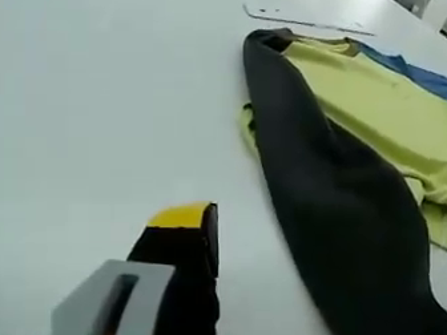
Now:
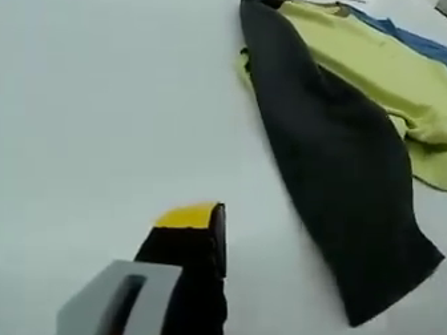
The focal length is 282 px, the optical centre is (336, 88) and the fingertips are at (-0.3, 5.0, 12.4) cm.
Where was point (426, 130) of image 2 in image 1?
[445, 192]
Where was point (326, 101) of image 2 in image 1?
[336, 165]
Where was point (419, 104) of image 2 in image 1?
[435, 159]
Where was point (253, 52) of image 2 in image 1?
[257, 107]
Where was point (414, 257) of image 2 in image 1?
[429, 329]
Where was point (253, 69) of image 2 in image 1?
[257, 129]
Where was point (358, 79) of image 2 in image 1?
[370, 133]
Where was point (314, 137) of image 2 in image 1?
[322, 204]
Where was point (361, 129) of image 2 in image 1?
[373, 199]
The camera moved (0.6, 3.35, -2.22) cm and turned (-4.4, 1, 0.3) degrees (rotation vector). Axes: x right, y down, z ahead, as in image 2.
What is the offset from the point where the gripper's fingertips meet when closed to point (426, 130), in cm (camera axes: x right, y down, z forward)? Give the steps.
Match in image 1: (445, 192)
Lens distortion: too large to triangulate
Depth by eye ~ 25.4 cm
Right of the camera ~ 8.5 cm
Down from the camera ~ 4.0 cm
From the fingertips = (right, down, depth) - fingertips = (8.5, 4.0, 25.4) - (-0.3, 5.0, 12.4) = (8.8, -1.0, 13.0) cm
Would the fingertips close on that exact spot? no
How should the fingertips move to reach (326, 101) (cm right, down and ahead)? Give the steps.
Match in image 1: (336, 165)
Lens distortion: small
Corrected for the turn = (336, 165) rotated by (4.4, -1, -0.3) degrees = (331, 142)
Disparity in y = 142 - 101 = 41 px
Pixels from centre = 142 - 88 = 54 px
Depth = (focal length * move down - pixels from centre * move ahead) / disparity = (282 * 3.35 - 54 * (-2.22)) / 41 = (944.7 - (-119.88)) / 41 = 1064.58 / 41 = 26.0 cm
Right of the camera = (x - centre x) * depth / focal length = (326 - 336) * 26.0 / 282 = -0.9 cm
Down from the camera = (y - centre y) * depth / focal length = (101 - 88) * 26.0 / 282 = 1.2 cm
From the fingertips = (right, down, depth) - fingertips = (-0.9, 1.2, 26.0) - (-0.3, 5.0, 12.4) = (-0.6, -3.8, 13.6) cm
Would the fingertips close on that exact spot? no
